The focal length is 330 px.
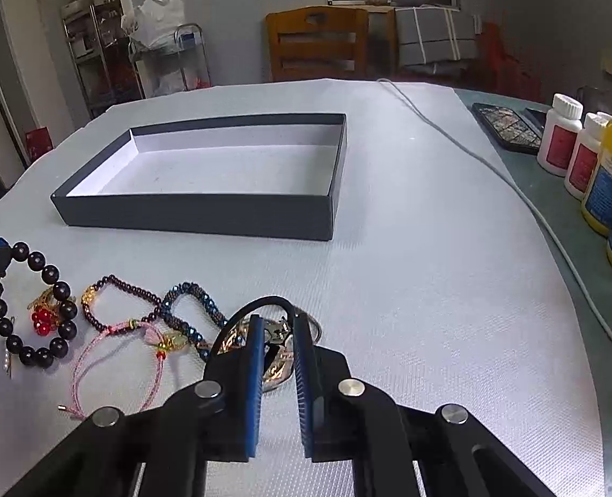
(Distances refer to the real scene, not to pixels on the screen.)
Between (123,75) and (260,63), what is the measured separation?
1455 mm

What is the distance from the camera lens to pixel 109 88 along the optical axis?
6.621ft

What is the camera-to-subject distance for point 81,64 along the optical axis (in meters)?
1.867

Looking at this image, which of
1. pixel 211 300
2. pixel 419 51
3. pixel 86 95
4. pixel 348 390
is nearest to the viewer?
pixel 348 390

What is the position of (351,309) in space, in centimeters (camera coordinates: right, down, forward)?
(2.9, 3.8, 20.3)

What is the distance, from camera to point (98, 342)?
0.622ft

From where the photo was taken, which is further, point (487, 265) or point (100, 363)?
point (487, 265)

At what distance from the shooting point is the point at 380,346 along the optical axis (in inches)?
7.18

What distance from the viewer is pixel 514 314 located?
0.187 metres

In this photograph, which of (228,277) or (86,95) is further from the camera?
(86,95)

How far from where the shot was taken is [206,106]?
542 millimetres

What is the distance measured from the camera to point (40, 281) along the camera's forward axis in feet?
0.777

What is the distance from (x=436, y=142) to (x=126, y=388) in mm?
398

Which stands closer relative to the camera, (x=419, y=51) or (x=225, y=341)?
(x=225, y=341)

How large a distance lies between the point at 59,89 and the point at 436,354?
9.282 ft

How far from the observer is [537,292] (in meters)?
0.197

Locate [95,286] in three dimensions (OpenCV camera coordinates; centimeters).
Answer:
(-16.7, 3.1, 22.4)

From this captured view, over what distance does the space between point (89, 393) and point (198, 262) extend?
0.128 m

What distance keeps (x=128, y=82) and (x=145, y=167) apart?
7.516 feet

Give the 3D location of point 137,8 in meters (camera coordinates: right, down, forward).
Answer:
(-0.705, -1.057, 1.014)

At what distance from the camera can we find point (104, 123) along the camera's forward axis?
0.580 meters

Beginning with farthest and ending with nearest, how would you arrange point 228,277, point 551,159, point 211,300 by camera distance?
point 551,159 → point 228,277 → point 211,300

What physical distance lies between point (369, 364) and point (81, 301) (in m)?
0.213
